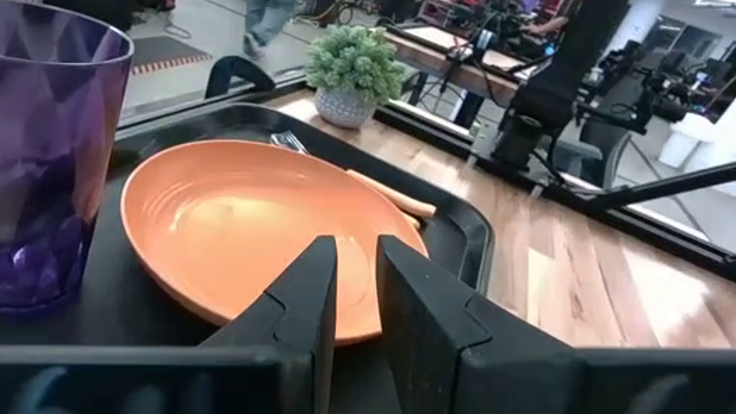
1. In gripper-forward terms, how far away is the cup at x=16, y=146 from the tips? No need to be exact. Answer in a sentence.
The along-axis distance from the fingertips to the cup at x=16, y=146 works out to 4 inches.
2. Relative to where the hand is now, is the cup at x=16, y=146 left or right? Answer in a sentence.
With the gripper as reference, the cup at x=16, y=146 sits to the left.
